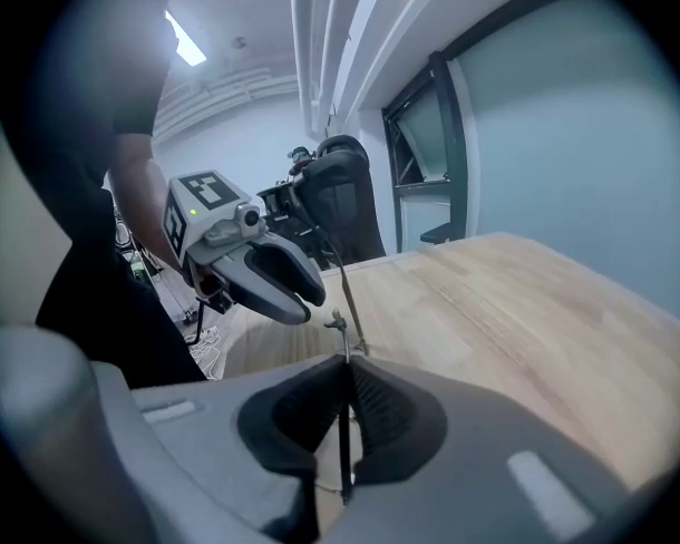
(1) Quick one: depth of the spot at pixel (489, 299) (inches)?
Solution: Somewhere near 7.6in.
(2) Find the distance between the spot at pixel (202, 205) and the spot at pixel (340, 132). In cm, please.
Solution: Approximately 265.7cm.
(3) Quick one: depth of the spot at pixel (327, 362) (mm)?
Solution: Approximately 103mm.
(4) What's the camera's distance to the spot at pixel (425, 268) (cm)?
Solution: Its depth is about 31.4cm.
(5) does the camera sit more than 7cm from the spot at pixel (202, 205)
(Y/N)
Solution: Y
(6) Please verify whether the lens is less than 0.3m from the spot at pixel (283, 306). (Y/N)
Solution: Y
